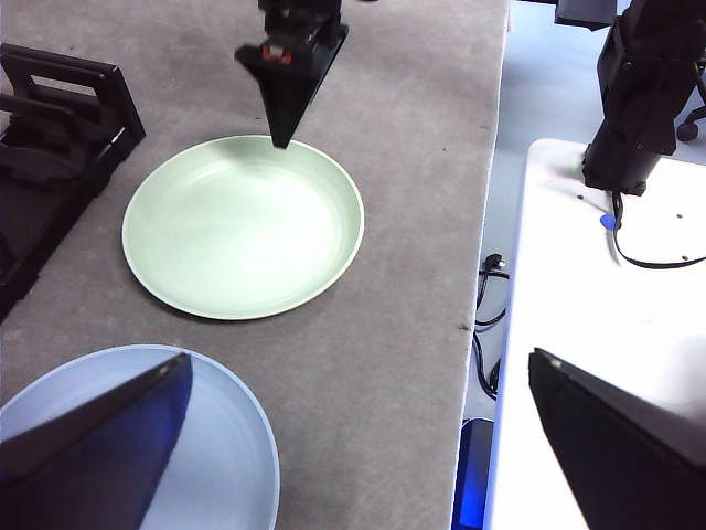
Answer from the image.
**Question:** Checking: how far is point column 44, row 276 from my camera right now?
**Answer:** around 16.3 inches

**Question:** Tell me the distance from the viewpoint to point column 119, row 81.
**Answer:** around 17.8 inches

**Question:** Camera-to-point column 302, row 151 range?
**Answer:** around 19.1 inches

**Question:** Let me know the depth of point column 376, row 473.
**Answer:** around 13.4 inches

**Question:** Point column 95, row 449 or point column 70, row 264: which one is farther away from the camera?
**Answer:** point column 70, row 264

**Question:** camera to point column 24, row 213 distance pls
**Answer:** around 17.2 inches

